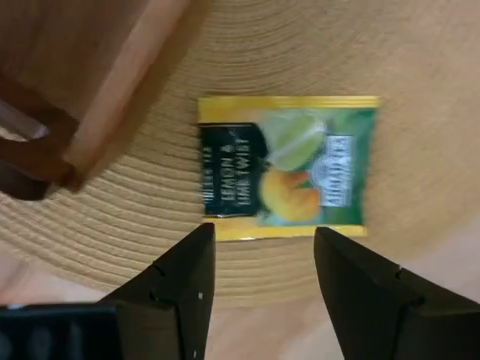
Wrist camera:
For the fingertips to meet the yellow-green lemon tea sachet, what sideways, vertical and forward/back shift is required?
[A] right 0.4 inches / down 0.9 inches / forward 1.7 inches [B] right 0.4 inches / up 0.9 inches / forward 1.7 inches
Answer: [B]
